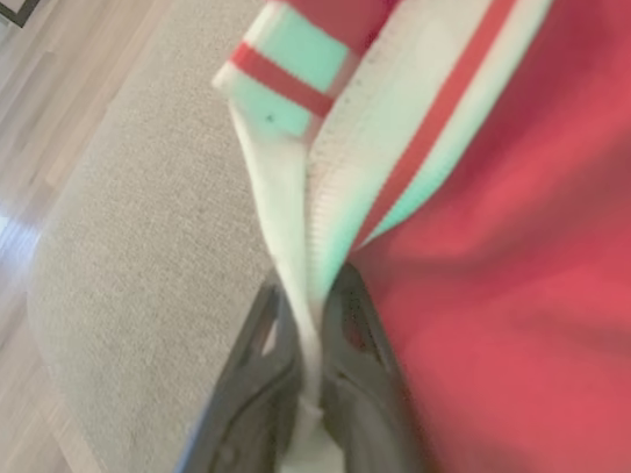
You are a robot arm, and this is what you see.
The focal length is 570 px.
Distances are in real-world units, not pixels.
Between pixel (140, 229) and pixel (120, 188), the distance is 5.7 cm.
Comparing pixel (241, 289) with pixel (140, 229), the nearer to the camera is pixel (241, 289).
From where the picture was taken, pixel (122, 208) is about 36.7 cm away.
